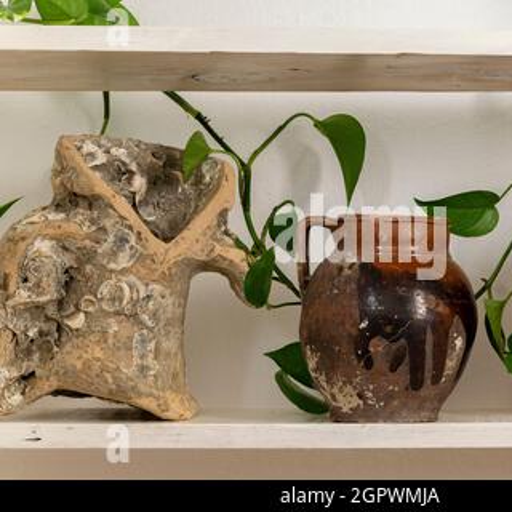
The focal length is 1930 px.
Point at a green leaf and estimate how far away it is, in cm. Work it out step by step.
Position in the image: (346, 146)
Edges: (336, 114), (349, 202)
Apparent size = sqrt((349 - 336)^2 + (202 - 114)^2) = 89 px
Real size: about 9.3 cm
Depth = focal length * real size / apparent size = 1930 * 9.3 / 89 = 201.7 cm
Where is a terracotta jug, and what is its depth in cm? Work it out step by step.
Position in the image: (386, 319)
Edges: (381, 216), (391, 421)
Apparent size = sqrt((391 - 381)^2 + (421 - 216)^2) = 205 px
Real size: about 20.2 cm
Depth = focal length * real size / apparent size = 1930 * 20.2 / 205 = 190.2 cm
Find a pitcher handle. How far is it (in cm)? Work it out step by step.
Position in the image: (306, 248)
Edges: (301, 293), (319, 216)
Apparent size = sqrt((319 - 301)^2 + (293 - 216)^2) = 79 px
Real size: about 7.9 cm
Depth = focal length * real size / apparent size = 1930 * 7.9 / 79 = 193.0 cm
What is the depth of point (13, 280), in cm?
190.1
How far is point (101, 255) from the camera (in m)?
1.92
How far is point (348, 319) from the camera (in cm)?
188.7
